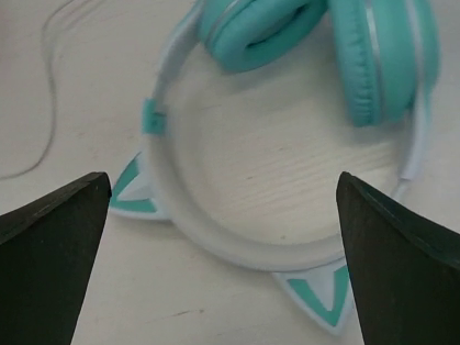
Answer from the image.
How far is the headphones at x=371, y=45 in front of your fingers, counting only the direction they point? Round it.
roughly 10 centimetres

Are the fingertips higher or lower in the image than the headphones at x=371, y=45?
lower

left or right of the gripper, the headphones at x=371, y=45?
right

